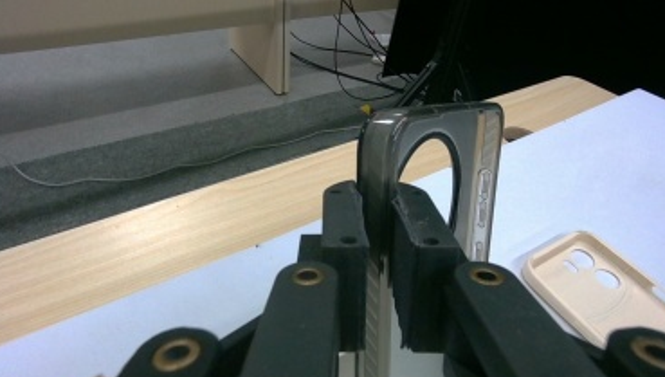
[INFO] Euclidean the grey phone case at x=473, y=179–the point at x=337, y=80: 1.9 m
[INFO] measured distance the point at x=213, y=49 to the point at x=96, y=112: 0.7 m
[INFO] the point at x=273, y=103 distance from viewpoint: 1.7 m
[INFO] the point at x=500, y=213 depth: 0.3 m
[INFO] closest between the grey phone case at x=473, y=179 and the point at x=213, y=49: The grey phone case at x=473, y=179
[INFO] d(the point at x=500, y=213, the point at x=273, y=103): 1.5 m
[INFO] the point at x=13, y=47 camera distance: 1.2 m
